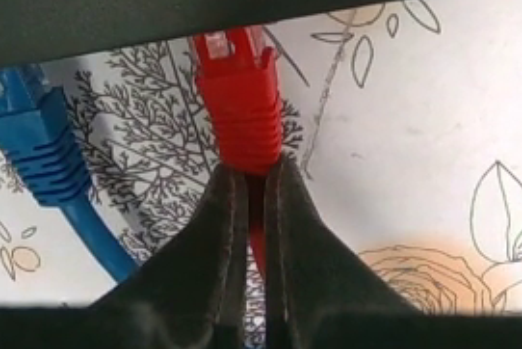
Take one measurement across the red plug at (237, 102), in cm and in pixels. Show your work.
True span: about 1.4 cm
Endpoints: (204, 106), (280, 97)
Apparent span = sqrt((280 - 204)^2 + (106 - 97)^2) = 77 px
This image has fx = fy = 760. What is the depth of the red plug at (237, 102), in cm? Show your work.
Distance from the camera = focal length * true span / apparent span = 760 * 1.4 / 77 = 13.8 cm
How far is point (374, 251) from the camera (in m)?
0.165
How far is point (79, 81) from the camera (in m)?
0.155
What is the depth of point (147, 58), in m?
0.151
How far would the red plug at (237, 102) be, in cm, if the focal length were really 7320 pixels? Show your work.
Distance from the camera = focal length * true span / apparent span = 7320 * 1.4 / 77 = 133.1 cm
